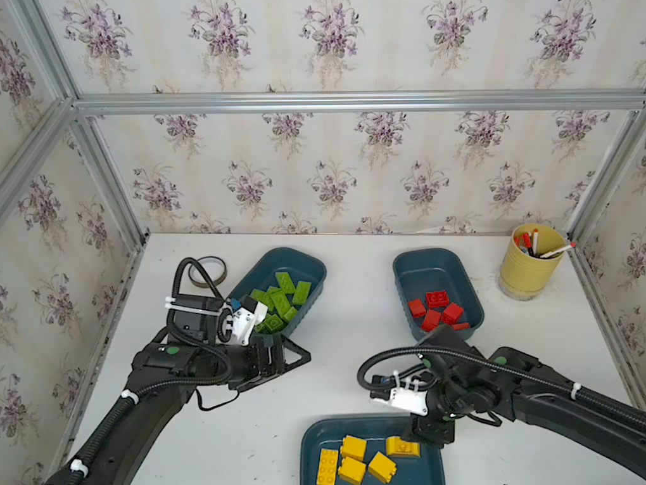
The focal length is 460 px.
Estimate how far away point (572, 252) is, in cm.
125.9
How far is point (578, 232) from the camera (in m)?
1.268
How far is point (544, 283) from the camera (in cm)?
109.6
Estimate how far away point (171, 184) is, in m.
1.151
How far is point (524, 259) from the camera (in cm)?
100.2
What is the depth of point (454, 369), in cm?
62.5
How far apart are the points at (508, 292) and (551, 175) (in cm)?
32.8
